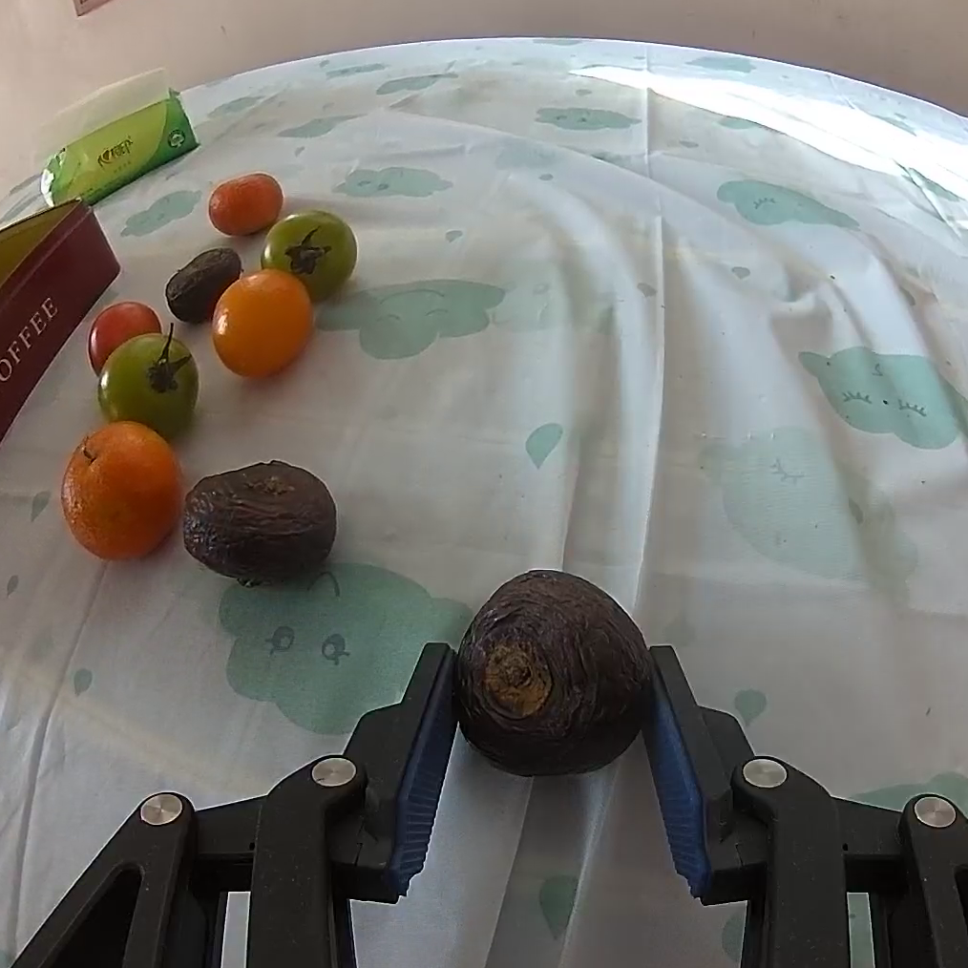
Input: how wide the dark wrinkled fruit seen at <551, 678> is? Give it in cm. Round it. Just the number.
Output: 4
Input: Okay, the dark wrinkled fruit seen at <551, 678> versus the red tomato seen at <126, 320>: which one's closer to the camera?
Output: dark wrinkled fruit
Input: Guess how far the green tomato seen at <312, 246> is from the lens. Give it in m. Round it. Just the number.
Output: 0.18
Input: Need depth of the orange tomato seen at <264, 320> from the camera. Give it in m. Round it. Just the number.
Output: 0.17
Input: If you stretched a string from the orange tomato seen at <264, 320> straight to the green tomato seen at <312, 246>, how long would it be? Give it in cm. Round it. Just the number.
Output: 4
